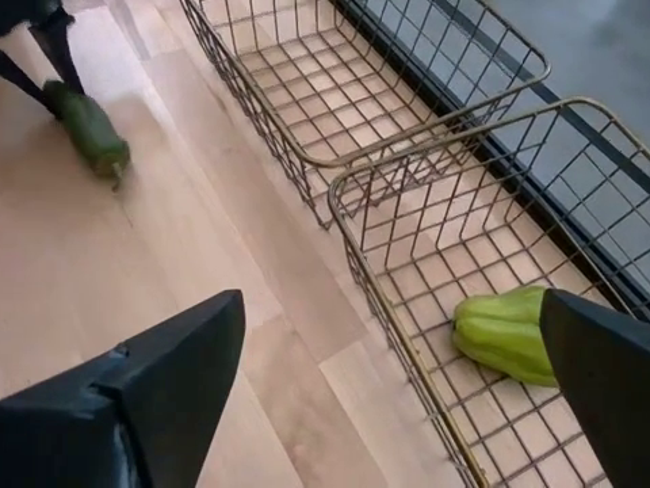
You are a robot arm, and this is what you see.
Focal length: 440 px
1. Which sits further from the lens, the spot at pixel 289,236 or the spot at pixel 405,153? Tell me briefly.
The spot at pixel 289,236 is further.
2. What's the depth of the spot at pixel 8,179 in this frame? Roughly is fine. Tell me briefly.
About 392 millimetres.
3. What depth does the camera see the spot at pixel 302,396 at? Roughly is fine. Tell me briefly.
It's roughly 319 millimetres from the lens.
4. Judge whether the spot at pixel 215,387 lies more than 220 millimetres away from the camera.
no
